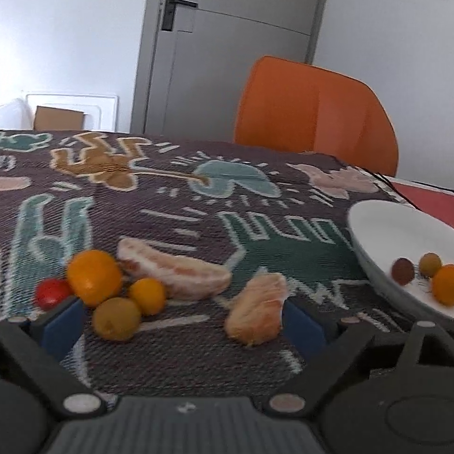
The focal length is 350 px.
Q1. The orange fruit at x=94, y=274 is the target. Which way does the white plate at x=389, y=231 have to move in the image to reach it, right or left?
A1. Left.

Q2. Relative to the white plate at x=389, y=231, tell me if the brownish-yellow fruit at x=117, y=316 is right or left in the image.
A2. Left.

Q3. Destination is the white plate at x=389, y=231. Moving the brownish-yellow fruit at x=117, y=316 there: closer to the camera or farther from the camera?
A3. Farther.

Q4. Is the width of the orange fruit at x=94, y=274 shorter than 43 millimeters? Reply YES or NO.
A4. YES.

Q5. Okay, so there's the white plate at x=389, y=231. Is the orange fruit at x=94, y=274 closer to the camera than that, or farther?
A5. Closer.

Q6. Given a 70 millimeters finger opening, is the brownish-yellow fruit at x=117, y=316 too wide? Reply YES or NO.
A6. NO.

